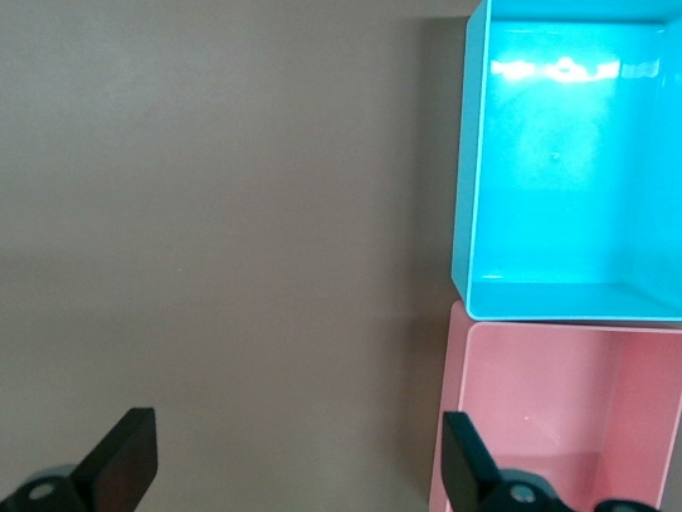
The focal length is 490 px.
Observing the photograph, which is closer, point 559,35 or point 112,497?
point 112,497

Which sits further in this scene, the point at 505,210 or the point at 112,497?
the point at 505,210

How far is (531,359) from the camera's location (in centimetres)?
61.4

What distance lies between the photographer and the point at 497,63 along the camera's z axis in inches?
21.06

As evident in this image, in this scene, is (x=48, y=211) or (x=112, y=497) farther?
(x=48, y=211)

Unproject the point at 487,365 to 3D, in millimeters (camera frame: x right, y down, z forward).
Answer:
(184, 137, 614)

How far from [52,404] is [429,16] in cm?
65.1

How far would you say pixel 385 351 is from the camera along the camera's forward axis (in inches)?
23.98

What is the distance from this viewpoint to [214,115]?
0.54 metres

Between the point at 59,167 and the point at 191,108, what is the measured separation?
168 millimetres

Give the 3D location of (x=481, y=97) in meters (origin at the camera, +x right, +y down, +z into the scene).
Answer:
(0.130, -0.147, 0.449)

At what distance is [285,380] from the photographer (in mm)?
614

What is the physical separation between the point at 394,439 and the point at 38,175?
1.770 ft

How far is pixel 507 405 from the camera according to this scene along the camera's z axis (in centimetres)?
62.9

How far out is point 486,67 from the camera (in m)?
0.44

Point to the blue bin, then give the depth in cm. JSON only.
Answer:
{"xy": [578, 68], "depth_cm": 53.8}

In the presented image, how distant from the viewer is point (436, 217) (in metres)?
0.57

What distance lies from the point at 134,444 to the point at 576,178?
563 millimetres
